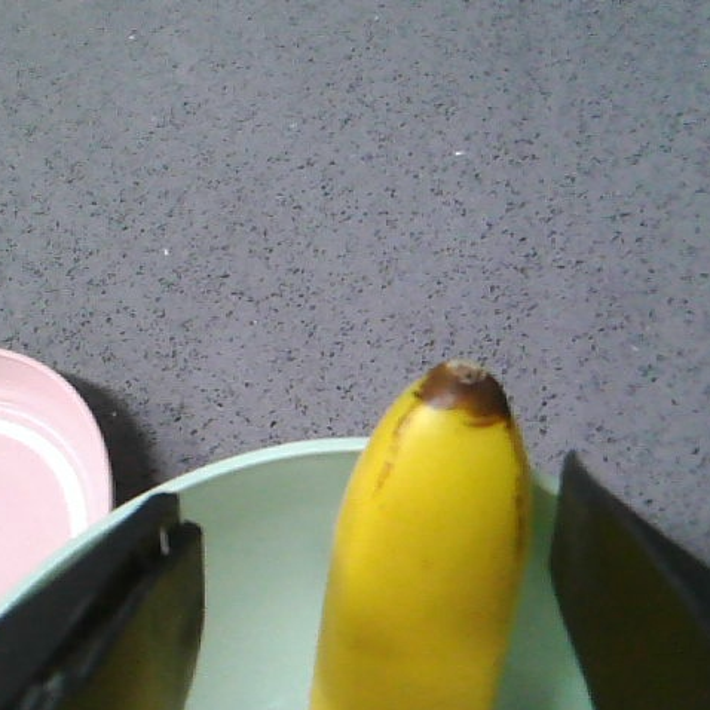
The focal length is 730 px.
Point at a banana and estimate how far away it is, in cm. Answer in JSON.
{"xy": [432, 526], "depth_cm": 12.7}
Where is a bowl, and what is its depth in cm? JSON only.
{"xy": [265, 505], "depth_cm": 18.2}
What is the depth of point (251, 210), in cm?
36.7
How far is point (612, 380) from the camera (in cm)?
27.2
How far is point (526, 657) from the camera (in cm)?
18.1
